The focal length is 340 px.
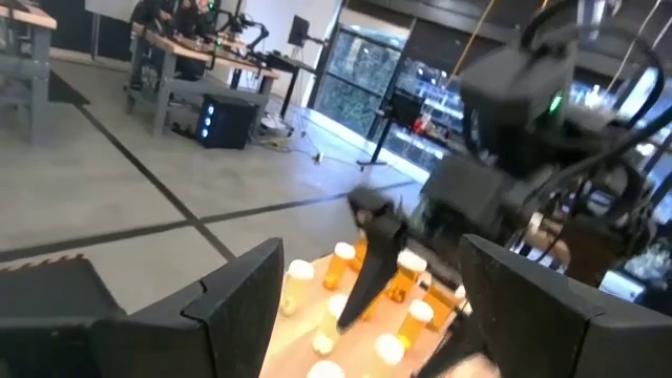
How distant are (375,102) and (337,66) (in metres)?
0.851

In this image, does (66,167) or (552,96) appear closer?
(552,96)

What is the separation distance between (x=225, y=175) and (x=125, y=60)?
2.869 m

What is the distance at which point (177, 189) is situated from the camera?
253.0 cm

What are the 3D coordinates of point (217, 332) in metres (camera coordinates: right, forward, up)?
(-0.022, 0.062, -0.026)

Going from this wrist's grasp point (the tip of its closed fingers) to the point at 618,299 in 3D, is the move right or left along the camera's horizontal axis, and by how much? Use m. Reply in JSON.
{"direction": "right", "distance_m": 0.043}

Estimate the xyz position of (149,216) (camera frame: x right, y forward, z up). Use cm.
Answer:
(-118.5, 211.2, -15.3)

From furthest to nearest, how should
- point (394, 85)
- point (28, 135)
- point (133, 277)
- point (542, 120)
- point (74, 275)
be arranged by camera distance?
point (394, 85) > point (28, 135) > point (133, 277) > point (74, 275) > point (542, 120)

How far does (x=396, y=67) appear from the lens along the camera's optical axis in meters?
4.892

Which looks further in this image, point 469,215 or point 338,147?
point 338,147

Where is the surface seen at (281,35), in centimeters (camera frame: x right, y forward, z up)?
(-74.2, 437.9, 203.2)

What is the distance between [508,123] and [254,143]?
409.2 cm

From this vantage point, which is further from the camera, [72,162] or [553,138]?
[72,162]

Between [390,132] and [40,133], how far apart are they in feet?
12.699

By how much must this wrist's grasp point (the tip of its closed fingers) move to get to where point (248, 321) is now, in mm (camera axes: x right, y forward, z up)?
(-31, -33, -10)

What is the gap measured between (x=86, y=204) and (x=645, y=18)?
5.523 meters

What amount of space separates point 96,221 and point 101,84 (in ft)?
9.327

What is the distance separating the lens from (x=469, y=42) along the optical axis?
14.686ft

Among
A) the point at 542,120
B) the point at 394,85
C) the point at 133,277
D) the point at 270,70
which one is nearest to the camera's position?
the point at 542,120

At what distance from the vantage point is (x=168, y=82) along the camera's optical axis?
3.088 metres

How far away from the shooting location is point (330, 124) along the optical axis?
17.829ft

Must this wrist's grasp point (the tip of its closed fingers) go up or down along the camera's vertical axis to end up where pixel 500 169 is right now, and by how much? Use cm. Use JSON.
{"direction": "up", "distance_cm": 3.5}

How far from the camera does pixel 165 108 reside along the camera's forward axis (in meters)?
3.148

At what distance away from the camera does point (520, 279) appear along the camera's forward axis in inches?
2.93

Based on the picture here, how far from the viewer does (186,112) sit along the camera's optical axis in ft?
11.447

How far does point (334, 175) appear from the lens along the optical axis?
404.8 centimetres

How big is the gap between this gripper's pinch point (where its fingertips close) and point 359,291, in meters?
0.144
